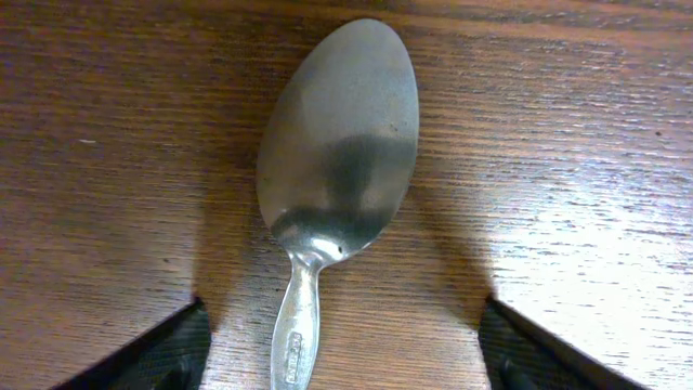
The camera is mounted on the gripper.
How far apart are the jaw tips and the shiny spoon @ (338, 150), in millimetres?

52 mm

